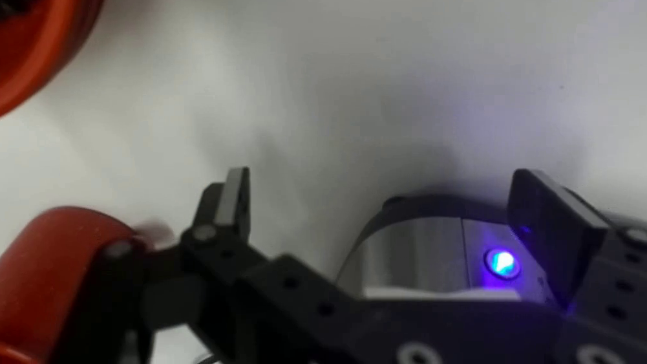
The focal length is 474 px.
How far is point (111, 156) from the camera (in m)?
0.22
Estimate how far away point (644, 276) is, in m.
0.09
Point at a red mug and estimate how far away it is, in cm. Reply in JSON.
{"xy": [29, 280], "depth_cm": 21.0}
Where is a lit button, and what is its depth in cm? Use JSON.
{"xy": [502, 263], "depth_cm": 16.0}
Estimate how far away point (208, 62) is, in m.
0.18
